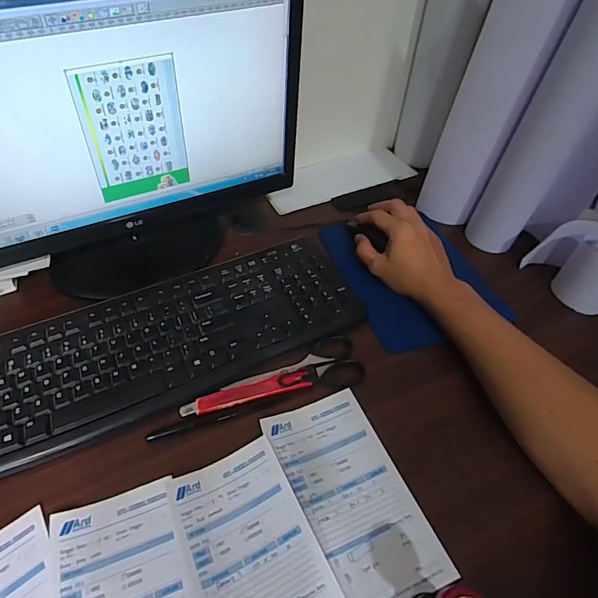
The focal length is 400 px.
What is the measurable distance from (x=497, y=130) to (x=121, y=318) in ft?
1.681

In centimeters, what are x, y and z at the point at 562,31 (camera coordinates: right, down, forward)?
(26.4, -27.4, 41.9)

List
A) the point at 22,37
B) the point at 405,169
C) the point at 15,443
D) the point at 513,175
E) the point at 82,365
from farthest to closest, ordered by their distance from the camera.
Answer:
the point at 405,169
the point at 513,175
the point at 82,365
the point at 15,443
the point at 22,37

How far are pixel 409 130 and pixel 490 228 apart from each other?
0.223 m

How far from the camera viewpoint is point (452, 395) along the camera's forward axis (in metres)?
0.466

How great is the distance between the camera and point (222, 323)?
464mm

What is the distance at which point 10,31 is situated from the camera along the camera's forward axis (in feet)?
0.891

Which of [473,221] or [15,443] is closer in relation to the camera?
[15,443]

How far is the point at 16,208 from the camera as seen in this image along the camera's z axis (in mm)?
377

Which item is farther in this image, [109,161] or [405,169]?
[405,169]

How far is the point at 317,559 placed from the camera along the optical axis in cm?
35.8

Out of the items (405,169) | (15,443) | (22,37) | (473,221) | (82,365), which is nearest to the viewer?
(22,37)

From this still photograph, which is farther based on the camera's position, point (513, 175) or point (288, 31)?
point (513, 175)

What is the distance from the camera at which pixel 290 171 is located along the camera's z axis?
51.9cm

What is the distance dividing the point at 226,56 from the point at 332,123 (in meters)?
0.330

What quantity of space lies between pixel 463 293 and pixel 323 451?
23.7 cm

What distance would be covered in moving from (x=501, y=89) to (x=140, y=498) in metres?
0.577

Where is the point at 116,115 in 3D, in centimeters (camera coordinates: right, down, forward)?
(-18.2, -18.4, 36.2)

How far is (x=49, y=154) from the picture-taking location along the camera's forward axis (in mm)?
357

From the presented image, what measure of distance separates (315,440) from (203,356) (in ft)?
0.454

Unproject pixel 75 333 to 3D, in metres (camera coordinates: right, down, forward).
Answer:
(-0.252, 0.038, 0.433)

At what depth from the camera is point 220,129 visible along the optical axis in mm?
433

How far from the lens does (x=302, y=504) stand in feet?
1.251
